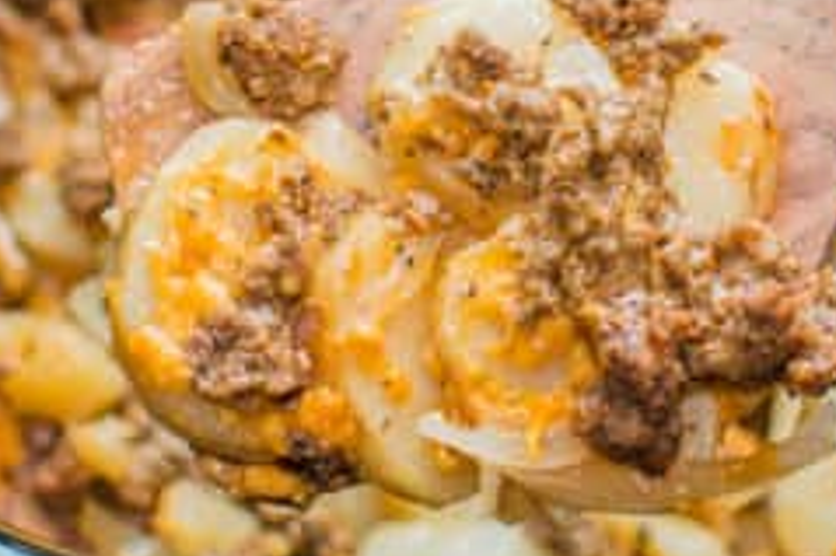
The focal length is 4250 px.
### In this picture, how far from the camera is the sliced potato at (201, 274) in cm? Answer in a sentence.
I'd say 57.8 cm.

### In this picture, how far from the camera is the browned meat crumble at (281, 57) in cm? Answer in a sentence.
I'd say 59.5 cm.

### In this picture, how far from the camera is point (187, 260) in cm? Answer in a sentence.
I'd say 58.0 cm.

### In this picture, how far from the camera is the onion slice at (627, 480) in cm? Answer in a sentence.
I'd say 56.9 cm.

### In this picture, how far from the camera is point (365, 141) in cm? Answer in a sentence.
I'd say 60.0 cm.

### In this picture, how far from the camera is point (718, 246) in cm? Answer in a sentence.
I'd say 57.3 cm.

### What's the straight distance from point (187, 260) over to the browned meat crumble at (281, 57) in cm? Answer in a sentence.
I'd say 3.4 cm.

